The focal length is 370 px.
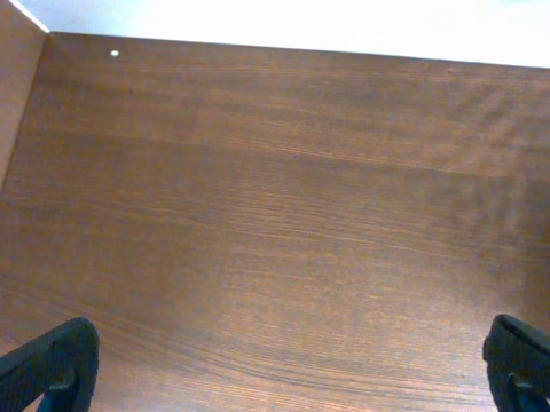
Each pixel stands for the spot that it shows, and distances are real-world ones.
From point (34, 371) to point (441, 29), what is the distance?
0.476m

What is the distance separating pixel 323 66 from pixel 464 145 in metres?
0.208

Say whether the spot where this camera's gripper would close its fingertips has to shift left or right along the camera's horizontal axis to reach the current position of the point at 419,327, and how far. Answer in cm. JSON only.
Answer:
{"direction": "right", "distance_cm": 15.7}

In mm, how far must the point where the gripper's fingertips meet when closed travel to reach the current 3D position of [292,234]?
358

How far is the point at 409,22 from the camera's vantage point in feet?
1.351

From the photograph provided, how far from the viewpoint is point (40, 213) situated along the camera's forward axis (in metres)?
0.515

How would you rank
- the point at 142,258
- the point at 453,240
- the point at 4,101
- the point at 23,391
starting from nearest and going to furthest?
the point at 23,391
the point at 453,240
the point at 142,258
the point at 4,101

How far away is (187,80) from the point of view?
1.704ft

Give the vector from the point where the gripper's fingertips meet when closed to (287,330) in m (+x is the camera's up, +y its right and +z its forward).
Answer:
(-0.110, 0.008, 0.336)

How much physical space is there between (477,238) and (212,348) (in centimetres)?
33.5

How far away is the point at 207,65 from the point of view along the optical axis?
20.42 inches

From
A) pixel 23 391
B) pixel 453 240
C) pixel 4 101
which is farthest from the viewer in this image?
pixel 4 101

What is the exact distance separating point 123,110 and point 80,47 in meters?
0.126

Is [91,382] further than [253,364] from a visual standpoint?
No

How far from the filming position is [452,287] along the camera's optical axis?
0.409 metres

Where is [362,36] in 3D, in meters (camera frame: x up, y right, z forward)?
(0.211, 0.109, 0.453)

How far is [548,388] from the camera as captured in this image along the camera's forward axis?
59 mm

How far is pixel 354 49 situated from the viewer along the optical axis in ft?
1.579

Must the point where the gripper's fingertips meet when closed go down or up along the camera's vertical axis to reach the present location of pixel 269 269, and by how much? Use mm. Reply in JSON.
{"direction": "down", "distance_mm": 42}

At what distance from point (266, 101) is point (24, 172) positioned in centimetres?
34.3

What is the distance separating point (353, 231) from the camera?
0.441 m

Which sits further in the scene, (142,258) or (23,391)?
(142,258)

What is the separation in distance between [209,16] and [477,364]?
1.626 feet

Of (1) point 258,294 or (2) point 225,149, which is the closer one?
(1) point 258,294

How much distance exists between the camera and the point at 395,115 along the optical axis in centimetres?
46.1

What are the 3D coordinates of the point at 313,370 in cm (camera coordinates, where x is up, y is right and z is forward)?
(-18.6, 4.4, 41.7)

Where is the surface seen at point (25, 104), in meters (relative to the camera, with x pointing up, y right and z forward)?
(0.143, -0.351, 0.554)
